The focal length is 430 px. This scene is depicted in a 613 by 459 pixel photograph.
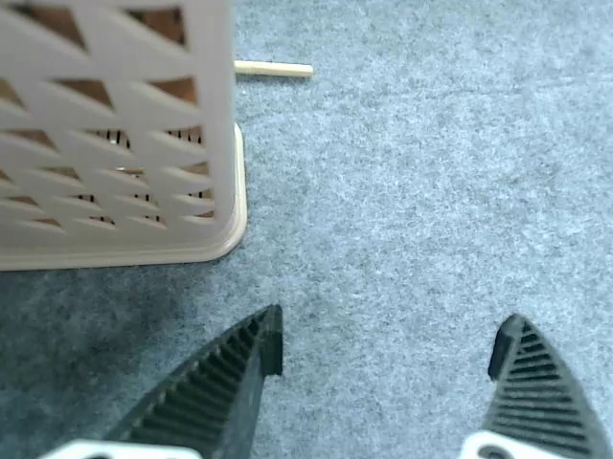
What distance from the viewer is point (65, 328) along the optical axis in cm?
15.1

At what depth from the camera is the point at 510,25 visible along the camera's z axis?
0.821ft

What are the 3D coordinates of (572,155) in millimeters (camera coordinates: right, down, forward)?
(129, -38, 220)

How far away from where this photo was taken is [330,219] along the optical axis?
0.603ft

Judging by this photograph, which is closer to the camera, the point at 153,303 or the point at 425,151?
the point at 153,303

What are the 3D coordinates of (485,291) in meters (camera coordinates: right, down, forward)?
(0.071, 0.026, 0.184)

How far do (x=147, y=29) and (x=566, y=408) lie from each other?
0.10m

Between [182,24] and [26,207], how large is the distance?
8.2cm

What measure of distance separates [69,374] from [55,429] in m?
0.02

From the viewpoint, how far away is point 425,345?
17.1 cm

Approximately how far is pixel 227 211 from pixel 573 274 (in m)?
0.15

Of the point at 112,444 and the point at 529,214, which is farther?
the point at 529,214

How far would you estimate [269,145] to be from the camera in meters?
0.19

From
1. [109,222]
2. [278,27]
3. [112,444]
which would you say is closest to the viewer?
[112,444]

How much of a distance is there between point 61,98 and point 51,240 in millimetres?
83

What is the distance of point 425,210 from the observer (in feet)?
0.63

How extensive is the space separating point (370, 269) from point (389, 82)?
0.328 ft

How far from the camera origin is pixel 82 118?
87mm

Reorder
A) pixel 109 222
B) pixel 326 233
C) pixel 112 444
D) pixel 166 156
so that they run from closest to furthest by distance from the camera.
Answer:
1. pixel 112 444
2. pixel 166 156
3. pixel 109 222
4. pixel 326 233

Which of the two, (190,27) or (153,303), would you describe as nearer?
(190,27)

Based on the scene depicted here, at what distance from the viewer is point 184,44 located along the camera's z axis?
7.5 cm

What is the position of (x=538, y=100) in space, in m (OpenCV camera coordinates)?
(0.118, -0.069, 0.230)

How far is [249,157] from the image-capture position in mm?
189
